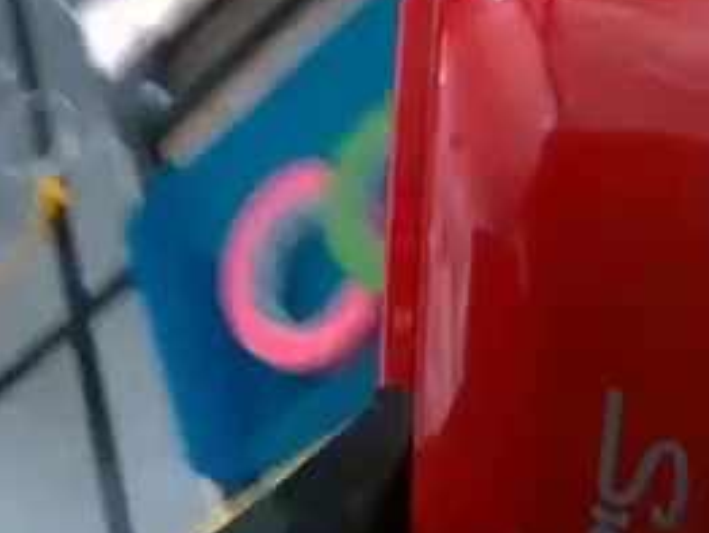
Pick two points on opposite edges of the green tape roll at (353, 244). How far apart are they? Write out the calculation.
Physical size ≈ 8.3 cm
Edges: (351, 279), (357, 124)
Size in pixels = sqrt((357 - 351)^2 + (279 - 124)^2) = 155 px
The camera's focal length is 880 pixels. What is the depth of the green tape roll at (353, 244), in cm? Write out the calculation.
Distance from the camera = focal length * physical size / size in pixels = 880 * 8.3 / 155 = 47.1 cm
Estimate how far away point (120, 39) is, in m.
0.669
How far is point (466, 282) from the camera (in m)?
0.065
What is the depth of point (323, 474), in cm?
7.9
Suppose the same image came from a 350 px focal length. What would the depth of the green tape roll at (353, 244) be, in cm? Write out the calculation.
Distance from the camera = focal length * physical size / size in pixels = 350 * 8.3 / 155 = 18.7 cm
